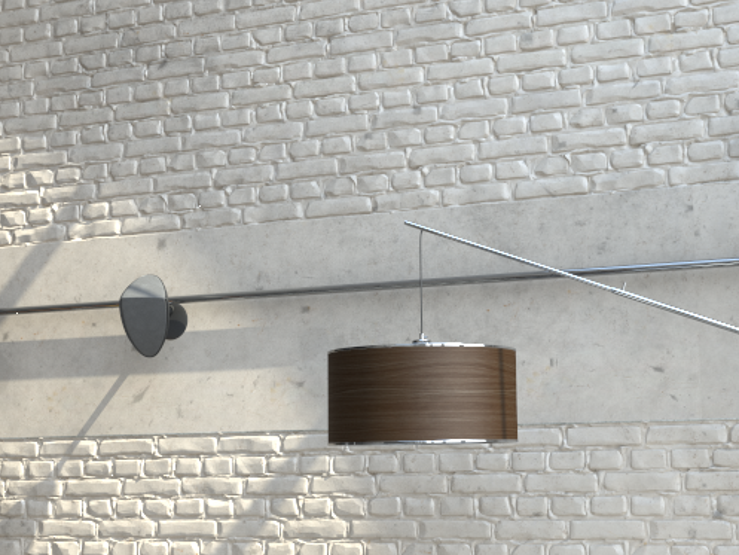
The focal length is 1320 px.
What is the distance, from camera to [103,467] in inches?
204

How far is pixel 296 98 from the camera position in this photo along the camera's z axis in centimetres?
502

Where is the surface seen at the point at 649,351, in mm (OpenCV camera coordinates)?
(930, 247, 4320)

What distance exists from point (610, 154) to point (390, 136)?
84 cm

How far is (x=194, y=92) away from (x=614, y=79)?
1694 mm

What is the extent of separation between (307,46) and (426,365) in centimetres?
184

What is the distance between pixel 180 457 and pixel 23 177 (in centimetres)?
138

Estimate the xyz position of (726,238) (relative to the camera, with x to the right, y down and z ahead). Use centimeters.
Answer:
(117, -13, 425)

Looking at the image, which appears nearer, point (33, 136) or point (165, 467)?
point (165, 467)

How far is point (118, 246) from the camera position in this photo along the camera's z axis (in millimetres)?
5283

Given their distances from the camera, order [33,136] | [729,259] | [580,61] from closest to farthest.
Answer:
[729,259], [580,61], [33,136]

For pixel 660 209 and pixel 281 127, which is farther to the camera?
pixel 281 127

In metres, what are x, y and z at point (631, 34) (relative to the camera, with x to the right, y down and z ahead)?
(0.90, -0.84, 4.48)

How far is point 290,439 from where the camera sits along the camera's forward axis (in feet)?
15.9

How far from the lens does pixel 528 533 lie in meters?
4.43

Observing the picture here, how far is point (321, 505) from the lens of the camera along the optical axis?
477cm

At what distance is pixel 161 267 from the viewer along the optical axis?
518 centimetres

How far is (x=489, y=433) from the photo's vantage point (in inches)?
144

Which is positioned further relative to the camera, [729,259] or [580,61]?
[580,61]

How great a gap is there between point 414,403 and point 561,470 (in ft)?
3.31

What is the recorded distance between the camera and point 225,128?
5142mm

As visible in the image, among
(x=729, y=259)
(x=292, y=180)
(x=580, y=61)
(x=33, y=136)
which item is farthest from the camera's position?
(x=33, y=136)

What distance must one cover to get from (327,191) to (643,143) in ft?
3.93
